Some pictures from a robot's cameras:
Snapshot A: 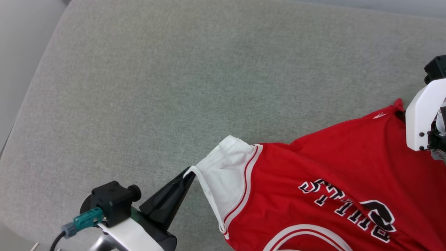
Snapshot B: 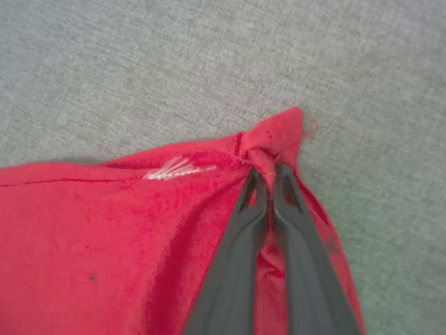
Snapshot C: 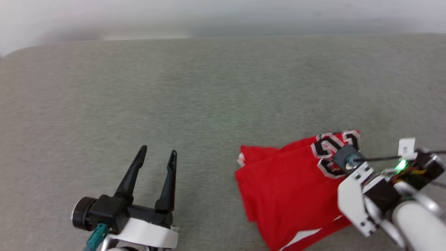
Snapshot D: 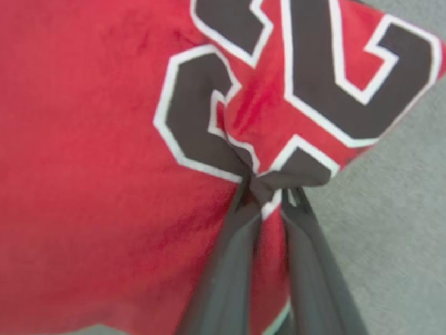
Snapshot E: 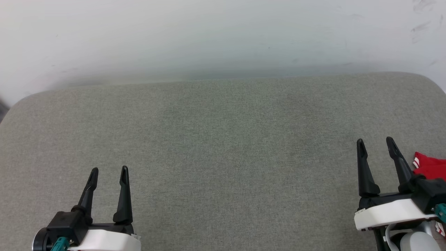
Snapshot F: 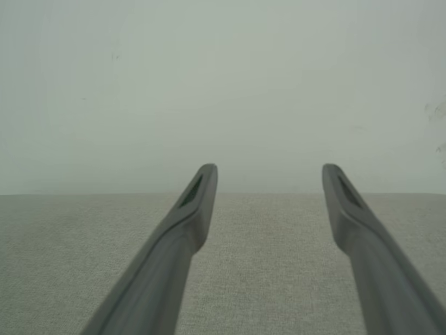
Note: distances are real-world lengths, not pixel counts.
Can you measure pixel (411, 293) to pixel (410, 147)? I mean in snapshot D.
10.5 cm
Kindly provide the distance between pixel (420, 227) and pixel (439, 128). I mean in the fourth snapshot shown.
7.0 cm
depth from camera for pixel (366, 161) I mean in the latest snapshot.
58.6 cm
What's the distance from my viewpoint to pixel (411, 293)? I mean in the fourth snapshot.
17.1 cm
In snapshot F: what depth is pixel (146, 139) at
69.5 cm
